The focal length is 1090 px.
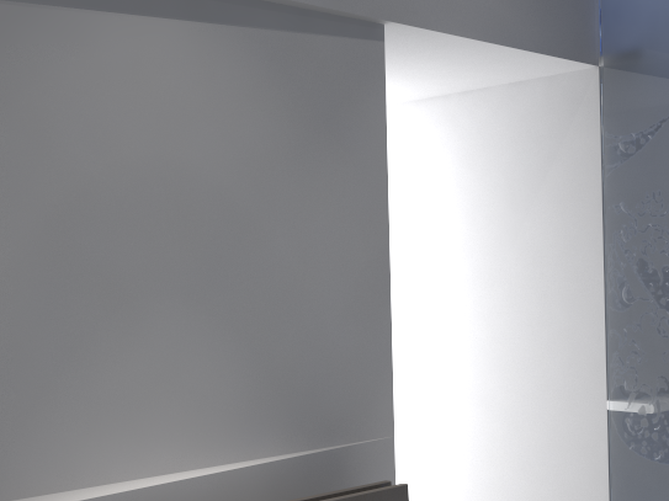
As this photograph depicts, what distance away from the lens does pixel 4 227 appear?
2240 mm

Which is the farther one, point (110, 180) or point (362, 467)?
point (362, 467)

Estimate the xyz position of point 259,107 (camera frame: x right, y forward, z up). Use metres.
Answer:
(-0.18, 2.65, 0.34)

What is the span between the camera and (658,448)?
3.34 meters

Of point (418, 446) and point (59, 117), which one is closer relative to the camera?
point (59, 117)

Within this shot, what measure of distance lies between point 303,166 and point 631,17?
4.39 feet

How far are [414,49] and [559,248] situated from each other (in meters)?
0.89

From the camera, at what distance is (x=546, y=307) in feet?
12.2

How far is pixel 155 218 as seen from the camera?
96.9 inches

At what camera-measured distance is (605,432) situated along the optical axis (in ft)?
11.6

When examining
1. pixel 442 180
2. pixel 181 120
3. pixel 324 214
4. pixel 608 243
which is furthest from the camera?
pixel 442 180

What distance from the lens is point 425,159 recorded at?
13.7 feet

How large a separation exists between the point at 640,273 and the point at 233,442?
151 cm

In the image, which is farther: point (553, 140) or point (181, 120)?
point (553, 140)

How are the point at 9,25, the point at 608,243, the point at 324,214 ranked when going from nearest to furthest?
the point at 9,25 → the point at 324,214 → the point at 608,243

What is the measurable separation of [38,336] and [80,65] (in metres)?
0.57

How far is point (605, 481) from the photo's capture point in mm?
3524

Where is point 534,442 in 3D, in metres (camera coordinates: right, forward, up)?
(0.70, 3.76, -0.67)

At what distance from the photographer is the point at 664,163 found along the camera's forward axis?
3.33m

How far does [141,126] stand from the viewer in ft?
8.02

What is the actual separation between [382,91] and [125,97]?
766 millimetres

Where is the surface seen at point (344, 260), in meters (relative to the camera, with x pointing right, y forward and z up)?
(0.03, 2.81, -0.03)

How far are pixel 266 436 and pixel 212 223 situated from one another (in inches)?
20.8
